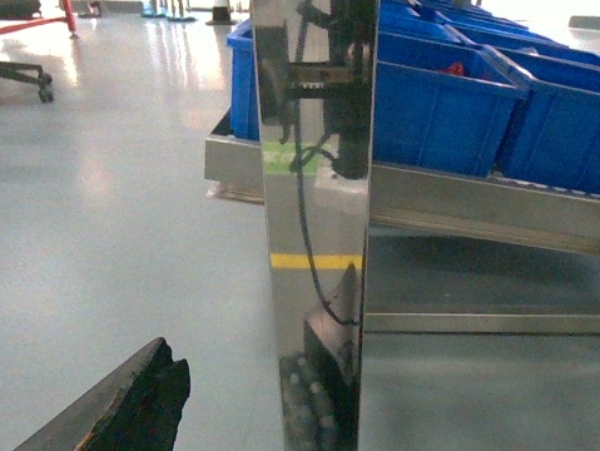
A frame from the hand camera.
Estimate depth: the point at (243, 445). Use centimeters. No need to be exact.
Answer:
75 cm.
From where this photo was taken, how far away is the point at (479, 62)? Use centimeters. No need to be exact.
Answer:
103 cm.
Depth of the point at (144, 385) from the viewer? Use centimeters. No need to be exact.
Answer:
9 cm.
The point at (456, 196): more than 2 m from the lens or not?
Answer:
No.
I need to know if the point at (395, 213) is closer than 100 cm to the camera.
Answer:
Yes.
